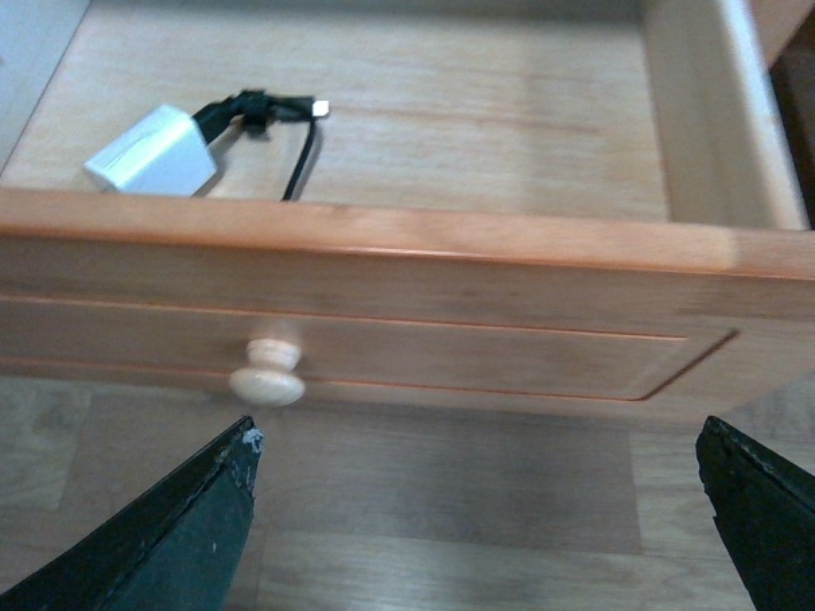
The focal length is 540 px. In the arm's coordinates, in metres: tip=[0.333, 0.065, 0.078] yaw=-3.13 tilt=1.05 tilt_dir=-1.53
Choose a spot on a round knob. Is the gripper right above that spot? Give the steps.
Round knob: pixel (266, 381)
Where the gripper would land: (447, 576)
Error right in the picture ≈ -0.065 m
Error up in the picture ≈ 0.039 m
Picture right, in the arm's axes = (cos(yaw), sin(yaw)) = (cos(-3.13), sin(-3.13)) = (-1.000, -0.012)
Picture up, in the arm's axes = (-sin(yaw), cos(yaw)) = (0.012, -1.000)
Move = error right · picture right + error up · picture up = -0.065 · (-1.000, -0.012) + 0.039 · (0.012, -1.000) = (0.065, -0.038) m
Target = tip + move = (0.333, 0.065) + (0.065, -0.038) = (0.398, 0.027) m
Length of the move = √(0.065² + (-0.038)²) = 0.075 m
Lined up (within 0.02 m)? 0.075 ≥ 0.02, so no
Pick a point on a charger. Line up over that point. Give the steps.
Charger: pixel (160, 156)
Where the gripper would land: (447, 576)
Error right in the picture ≈ -0.129 m
Error up in the picture ≈ 0.145 m
Picture right, in the arm's axes = (cos(yaw), sin(yaw)) = (cos(-3.13), sin(-3.13)) = (-1.000, -0.012)
Picture up, in the arm's axes = (-sin(yaw), cos(yaw)) = (0.012, -1.000)
Move = error right · picture right + error up · picture up = -0.129 · (-1.000, -0.012) + 0.145 · (0.012, -1.000) = (0.131, -0.143) m
Target = tip + move = (0.333, 0.065) + (0.131, -0.143) = (0.464, -0.078) m
Length of the move = √(0.131² + (-0.143)²) = 0.194 m
Lined up before the move (within 0.02 m)? 0.194 ≥ 0.02, so no
